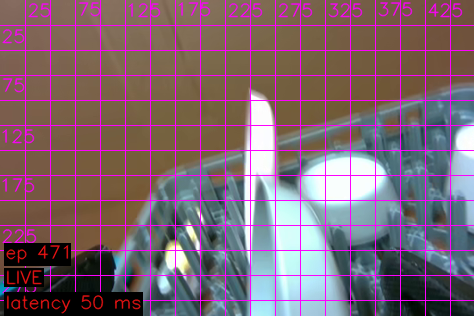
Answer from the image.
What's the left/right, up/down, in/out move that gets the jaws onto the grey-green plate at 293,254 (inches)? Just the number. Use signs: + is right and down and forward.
[0.6, -0.3, -0.2]

